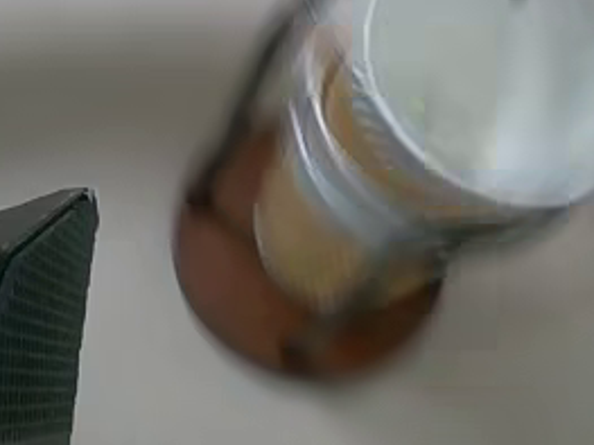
1. Report the depth difference of the point at <290, 159> with respect to the point at <75, 247>. Use centimetres. Format: JSON
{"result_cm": 17}
2. Estimate depth: the point at <308, 267>. Use centimetres. Format: JSON
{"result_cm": 29}
3. From where the camera sits, does the point at <516, 147> lie nearer than the point at <64, 254>? Format: JSON
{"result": false}
4. Quick one: depth of the point at <89, 204>? Use centimetres. Format: JSON
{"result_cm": 10}
5. Along the viewing direction, how far away is the point at <308, 425>? Use centimetres. Format: JSON
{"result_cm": 32}
6. The point at <308, 267> and the point at <64, 254>: distance? Use centimetres. Format: JSON
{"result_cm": 20}
